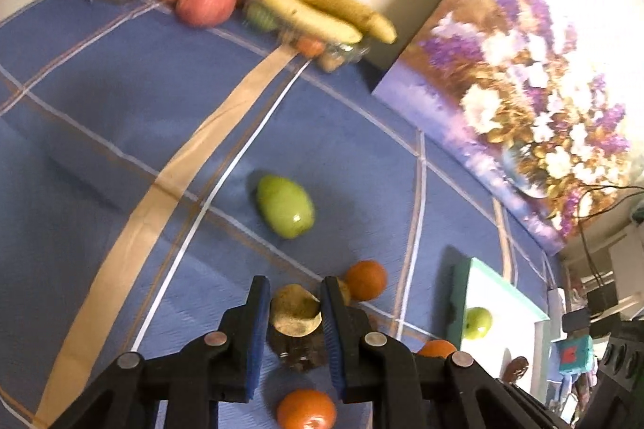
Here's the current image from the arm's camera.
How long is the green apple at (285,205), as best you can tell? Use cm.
5.2
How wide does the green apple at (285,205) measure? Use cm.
3.7
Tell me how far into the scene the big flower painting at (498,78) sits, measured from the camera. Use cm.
30.6
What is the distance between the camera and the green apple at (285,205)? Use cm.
20.8
